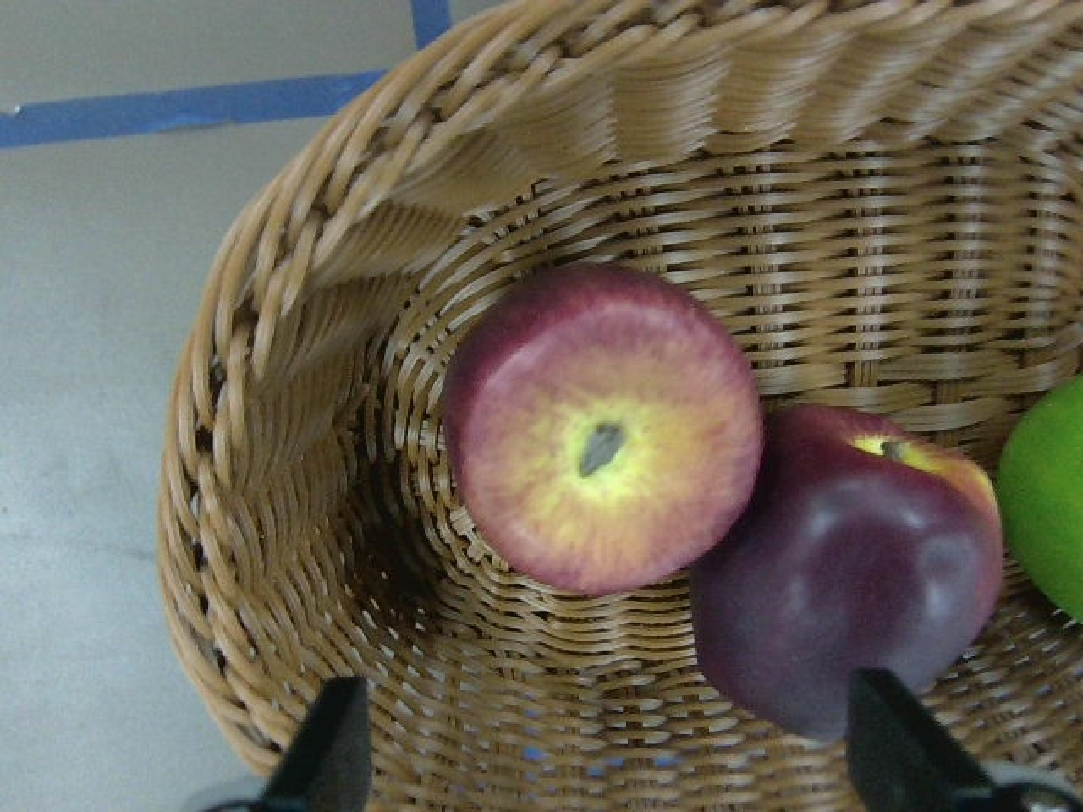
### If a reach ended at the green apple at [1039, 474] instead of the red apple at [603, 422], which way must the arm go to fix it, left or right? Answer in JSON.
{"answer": "left"}

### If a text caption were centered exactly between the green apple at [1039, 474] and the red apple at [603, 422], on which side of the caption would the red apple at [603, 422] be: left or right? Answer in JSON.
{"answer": "left"}

